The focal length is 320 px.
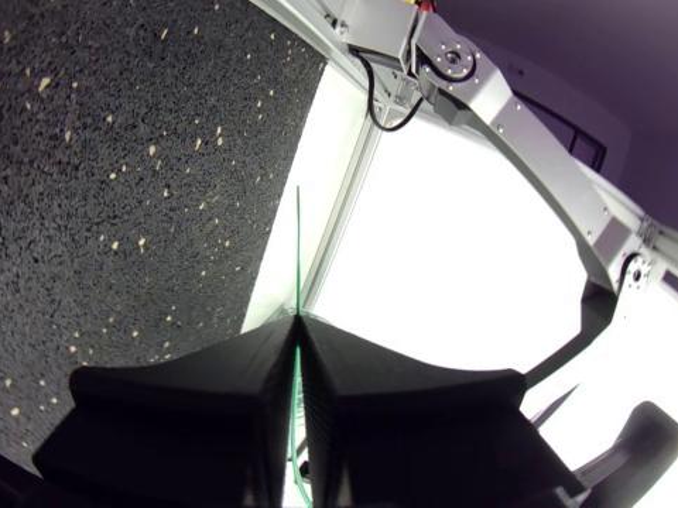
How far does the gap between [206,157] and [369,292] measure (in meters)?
0.643

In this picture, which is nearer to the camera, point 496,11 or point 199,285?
point 199,285

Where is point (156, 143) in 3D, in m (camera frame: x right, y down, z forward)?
(-0.096, -0.059, 0.143)

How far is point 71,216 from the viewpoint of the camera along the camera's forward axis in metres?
0.108

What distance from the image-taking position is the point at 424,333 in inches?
31.19

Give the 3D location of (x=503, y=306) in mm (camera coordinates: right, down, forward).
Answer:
(407, 132, 712)

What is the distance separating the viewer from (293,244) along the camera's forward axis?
0.527 meters

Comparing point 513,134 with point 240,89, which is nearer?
point 240,89

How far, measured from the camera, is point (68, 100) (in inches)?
3.18

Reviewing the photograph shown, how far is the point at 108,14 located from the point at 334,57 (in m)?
0.246

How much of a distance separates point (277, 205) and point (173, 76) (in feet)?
0.742

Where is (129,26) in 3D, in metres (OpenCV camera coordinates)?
(-0.086, -0.097, 0.088)

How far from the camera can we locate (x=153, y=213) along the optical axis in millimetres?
166

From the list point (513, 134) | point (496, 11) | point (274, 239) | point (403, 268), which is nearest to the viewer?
point (513, 134)

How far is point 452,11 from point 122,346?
2.811 metres

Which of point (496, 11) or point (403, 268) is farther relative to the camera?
point (496, 11)

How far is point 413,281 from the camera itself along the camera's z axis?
2.476 ft

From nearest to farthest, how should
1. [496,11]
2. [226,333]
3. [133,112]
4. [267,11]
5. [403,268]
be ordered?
1. [133,112]
2. [267,11]
3. [226,333]
4. [403,268]
5. [496,11]

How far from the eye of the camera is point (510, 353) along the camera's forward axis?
745 mm

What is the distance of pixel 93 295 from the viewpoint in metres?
0.140

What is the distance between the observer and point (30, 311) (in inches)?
3.82

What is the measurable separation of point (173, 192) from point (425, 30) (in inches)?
9.46

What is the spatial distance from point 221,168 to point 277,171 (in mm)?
103
